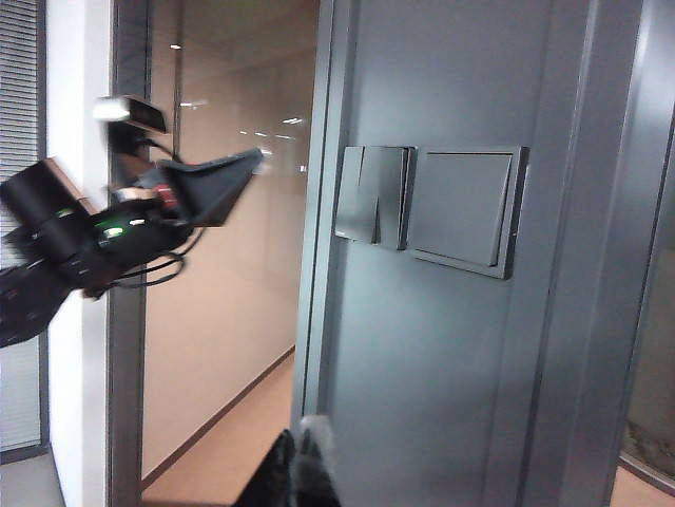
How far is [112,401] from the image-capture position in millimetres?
1465

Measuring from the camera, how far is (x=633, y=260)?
0.270 meters

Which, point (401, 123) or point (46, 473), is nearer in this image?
point (401, 123)

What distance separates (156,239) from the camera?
1.314 ft

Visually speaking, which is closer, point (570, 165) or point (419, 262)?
point (570, 165)

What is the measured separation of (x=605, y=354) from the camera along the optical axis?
0.906 feet

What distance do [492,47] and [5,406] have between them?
1943 millimetres

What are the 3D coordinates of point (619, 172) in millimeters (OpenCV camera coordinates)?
(146, -42, 254)

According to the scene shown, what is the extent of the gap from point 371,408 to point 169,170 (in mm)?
271

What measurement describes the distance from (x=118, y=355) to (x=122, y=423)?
224 mm

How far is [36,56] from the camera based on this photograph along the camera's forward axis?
4.993 ft

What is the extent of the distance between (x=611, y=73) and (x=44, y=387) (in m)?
1.992

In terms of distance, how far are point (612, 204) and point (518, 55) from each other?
0.119m

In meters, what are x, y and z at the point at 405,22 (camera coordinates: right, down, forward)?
(0.051, -0.188, 0.395)

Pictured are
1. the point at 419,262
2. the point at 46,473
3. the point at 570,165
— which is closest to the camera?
the point at 570,165

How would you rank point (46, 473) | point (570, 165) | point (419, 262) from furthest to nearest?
point (46, 473)
point (419, 262)
point (570, 165)

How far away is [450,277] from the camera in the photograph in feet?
1.184

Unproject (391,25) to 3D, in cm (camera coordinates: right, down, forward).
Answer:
(4.1, -19.1, 40.7)

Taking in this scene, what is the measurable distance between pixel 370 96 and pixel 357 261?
14.8 cm

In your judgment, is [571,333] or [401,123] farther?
[401,123]

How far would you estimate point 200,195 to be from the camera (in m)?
0.406

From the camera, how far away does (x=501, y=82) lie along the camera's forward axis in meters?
0.322

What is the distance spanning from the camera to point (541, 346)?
0.295 metres
